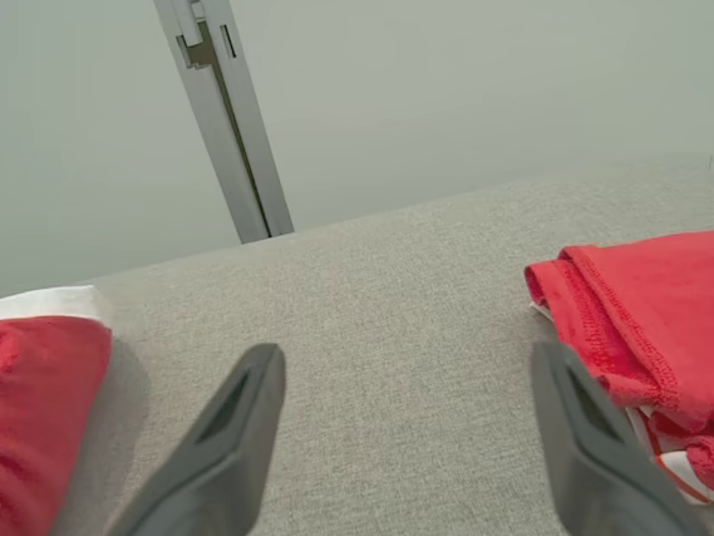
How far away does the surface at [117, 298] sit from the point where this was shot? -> 454 mm
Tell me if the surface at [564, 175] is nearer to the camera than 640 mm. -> Yes
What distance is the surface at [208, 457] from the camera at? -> 81 mm
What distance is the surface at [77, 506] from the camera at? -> 273 mm
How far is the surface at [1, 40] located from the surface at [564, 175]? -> 611 mm
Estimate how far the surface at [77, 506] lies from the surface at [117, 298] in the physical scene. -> 204 mm
